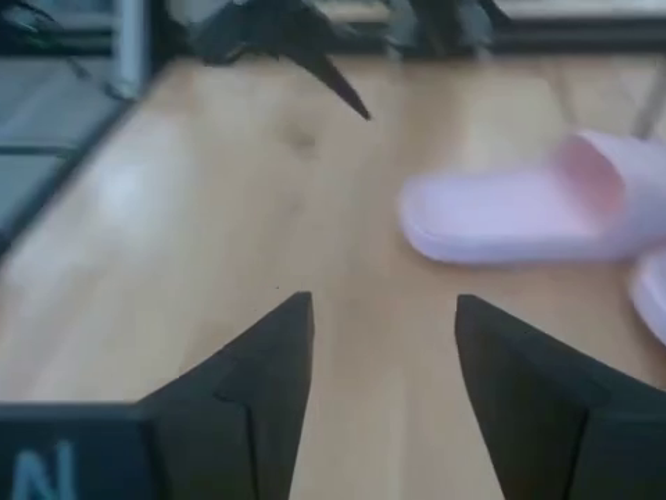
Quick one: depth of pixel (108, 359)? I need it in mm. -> 300mm
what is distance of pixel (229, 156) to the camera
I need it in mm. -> 448mm
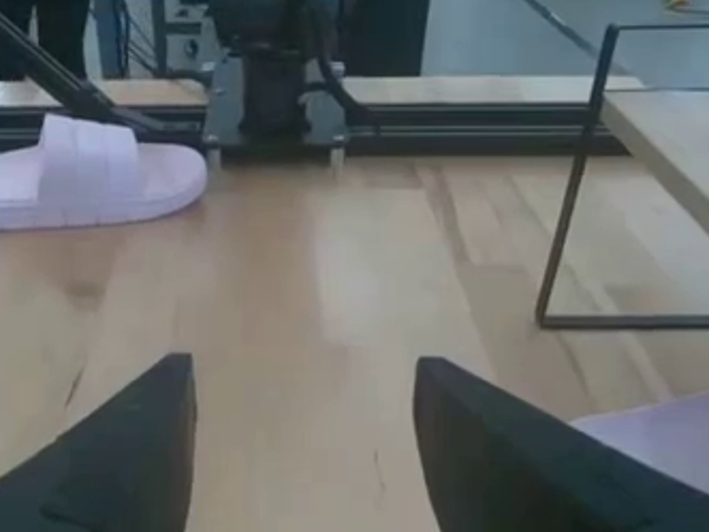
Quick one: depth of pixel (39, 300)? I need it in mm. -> 434mm
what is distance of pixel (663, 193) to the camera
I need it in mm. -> 603mm
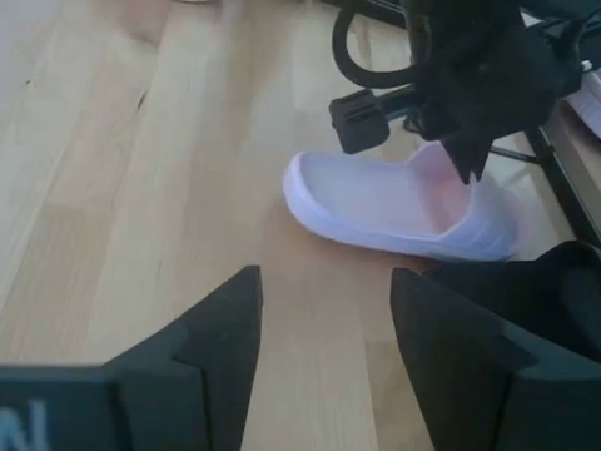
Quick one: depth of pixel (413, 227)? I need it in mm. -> 347mm
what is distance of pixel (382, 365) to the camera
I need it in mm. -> 297mm
